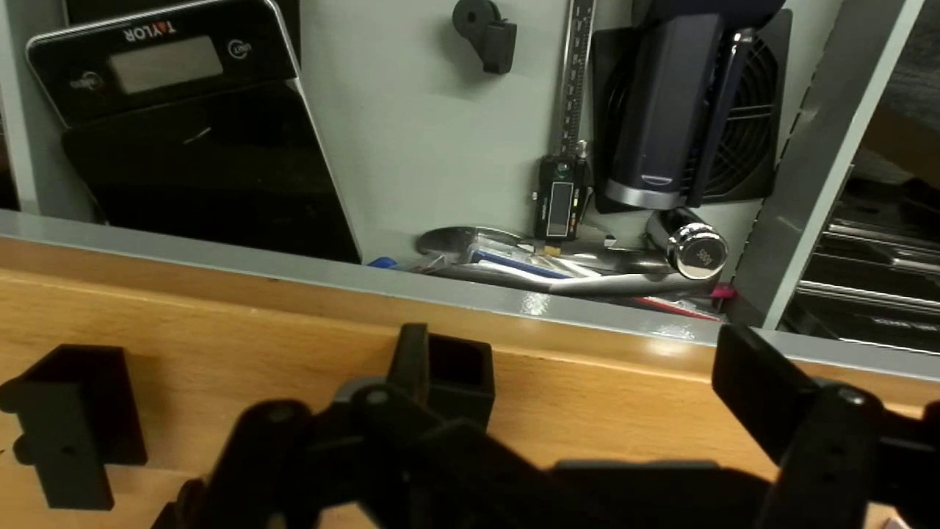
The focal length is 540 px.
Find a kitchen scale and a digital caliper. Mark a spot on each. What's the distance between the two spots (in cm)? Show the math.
Kitchen scale: at (190, 155), depth ~ 34.5 cm
Digital caliper: at (570, 125), depth ~ 37.4 cm
Gap across the image ~ 25.0 cm
Depth gap = 37.4 - 34.5 = 2.9 cm
Total distance = sqrt(gap across the image**2 + depth gap**2) = sqrt(25.0**2 + 2.9**2) = 25.2 cm
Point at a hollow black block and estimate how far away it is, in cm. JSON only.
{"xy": [460, 389], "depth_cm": 24.7}
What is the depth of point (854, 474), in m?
0.086
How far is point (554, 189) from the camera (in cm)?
38.6
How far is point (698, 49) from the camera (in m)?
0.315
